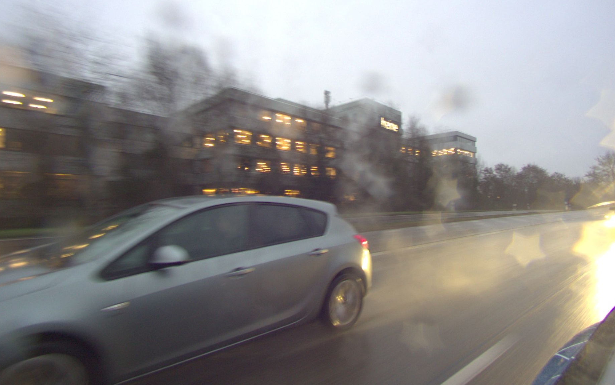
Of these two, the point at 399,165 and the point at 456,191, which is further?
the point at 456,191

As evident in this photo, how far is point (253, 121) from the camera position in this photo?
2369cm

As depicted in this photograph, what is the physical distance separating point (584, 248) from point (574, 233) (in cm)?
456

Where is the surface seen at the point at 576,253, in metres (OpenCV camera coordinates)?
(6.81, 1.48, 8.51)

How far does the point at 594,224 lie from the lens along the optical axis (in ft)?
54.3

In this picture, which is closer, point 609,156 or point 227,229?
point 227,229

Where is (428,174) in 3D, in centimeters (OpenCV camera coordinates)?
(1860, -268, 5114)

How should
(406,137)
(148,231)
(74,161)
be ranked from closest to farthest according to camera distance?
(148,231) → (74,161) → (406,137)

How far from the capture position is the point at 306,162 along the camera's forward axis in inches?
1189

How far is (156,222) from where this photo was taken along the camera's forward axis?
3533 mm

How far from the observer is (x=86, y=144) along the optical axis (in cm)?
1770

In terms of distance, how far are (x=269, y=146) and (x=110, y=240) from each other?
20.4 metres

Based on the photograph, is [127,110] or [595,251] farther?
[127,110]

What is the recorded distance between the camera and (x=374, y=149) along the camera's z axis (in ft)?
119

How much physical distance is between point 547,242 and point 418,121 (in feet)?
135

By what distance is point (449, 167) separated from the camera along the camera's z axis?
57.1m

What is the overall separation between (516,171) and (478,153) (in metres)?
27.2

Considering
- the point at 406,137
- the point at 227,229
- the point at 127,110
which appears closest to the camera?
the point at 227,229

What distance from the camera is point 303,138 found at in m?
34.4

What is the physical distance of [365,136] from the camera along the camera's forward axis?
34233 mm

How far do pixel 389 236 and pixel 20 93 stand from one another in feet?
53.3

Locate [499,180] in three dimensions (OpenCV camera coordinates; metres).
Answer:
(40.66, -2.46, 70.91)

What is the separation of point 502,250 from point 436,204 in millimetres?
40423
